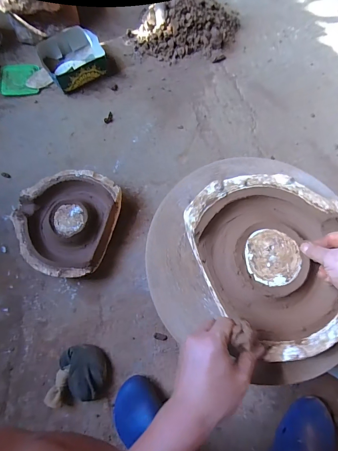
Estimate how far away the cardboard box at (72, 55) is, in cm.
97.7
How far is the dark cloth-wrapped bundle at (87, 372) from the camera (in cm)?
67.9
